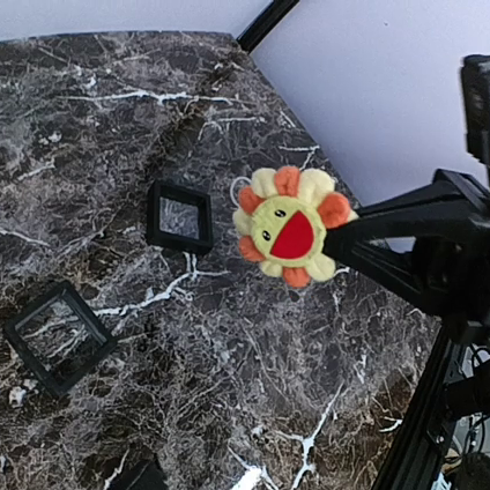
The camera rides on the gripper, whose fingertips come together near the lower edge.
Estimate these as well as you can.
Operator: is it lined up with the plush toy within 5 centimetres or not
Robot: yes
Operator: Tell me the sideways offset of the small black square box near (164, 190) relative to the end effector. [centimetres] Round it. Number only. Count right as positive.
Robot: -14
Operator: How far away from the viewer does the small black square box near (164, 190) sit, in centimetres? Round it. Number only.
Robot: 40
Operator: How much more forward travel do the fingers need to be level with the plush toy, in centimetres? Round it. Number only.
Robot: 13
